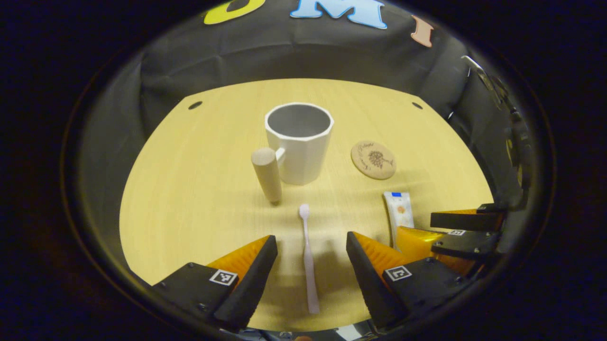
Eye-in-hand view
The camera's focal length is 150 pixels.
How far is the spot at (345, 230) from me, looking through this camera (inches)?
roughly 8.0 in

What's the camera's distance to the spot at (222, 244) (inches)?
roughly 7.1 in

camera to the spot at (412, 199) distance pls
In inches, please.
roughly 9.1 in

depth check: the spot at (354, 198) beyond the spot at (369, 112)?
nope

